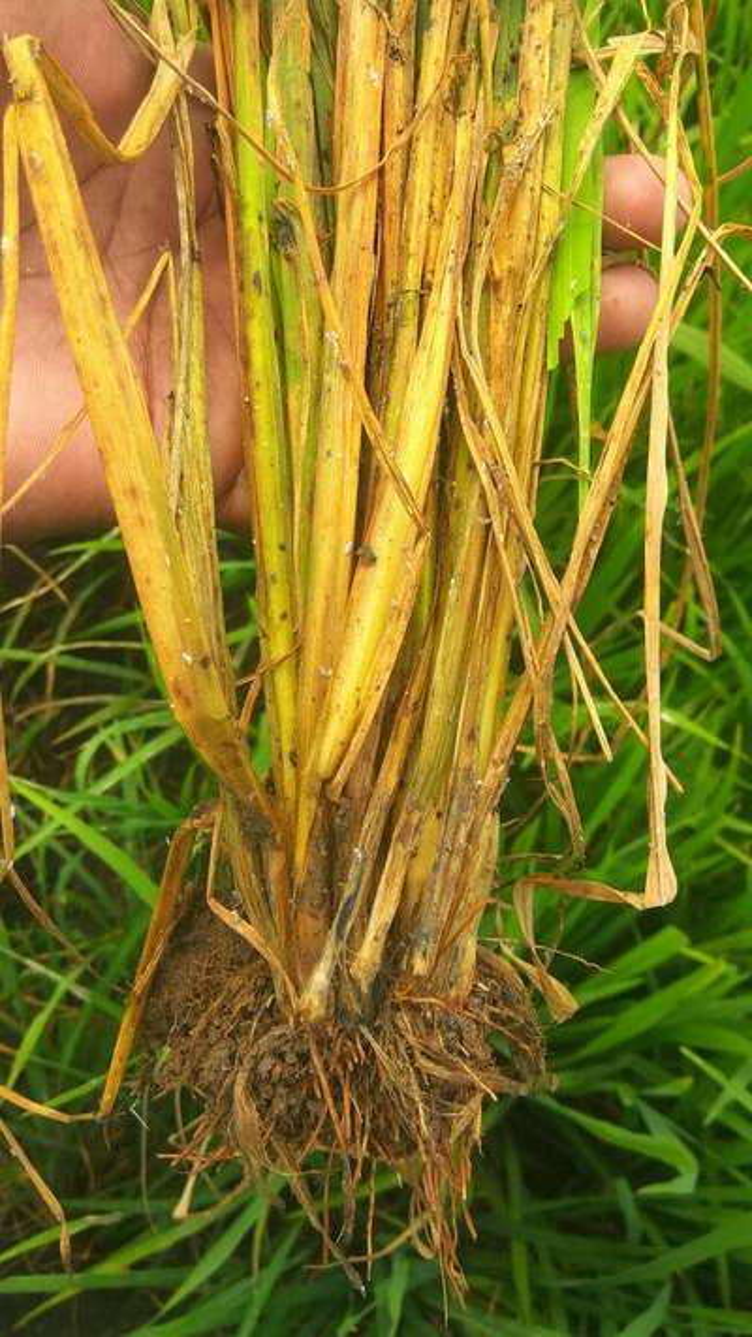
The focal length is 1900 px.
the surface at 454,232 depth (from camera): 13.8 inches.
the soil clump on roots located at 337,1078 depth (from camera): 14.7 inches.
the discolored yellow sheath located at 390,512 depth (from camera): 13.9 inches.
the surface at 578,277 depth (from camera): 14.4 inches.
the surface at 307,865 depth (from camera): 14.5 inches.
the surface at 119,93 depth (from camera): 16.3 inches.
